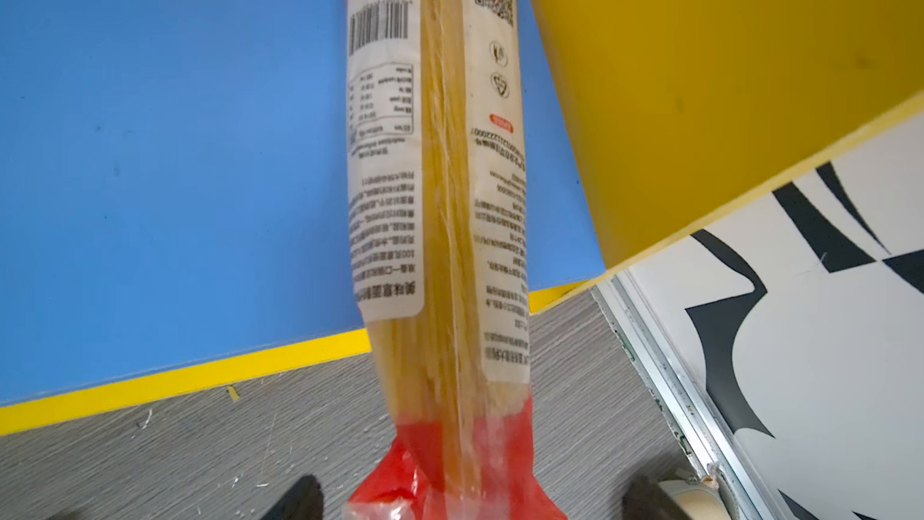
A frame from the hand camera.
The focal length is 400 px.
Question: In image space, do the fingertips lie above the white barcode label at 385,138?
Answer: No

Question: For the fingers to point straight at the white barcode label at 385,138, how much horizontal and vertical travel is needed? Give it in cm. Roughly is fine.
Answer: Left 3 cm, then up 6 cm

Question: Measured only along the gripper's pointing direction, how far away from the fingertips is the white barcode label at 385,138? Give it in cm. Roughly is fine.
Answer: 9 cm

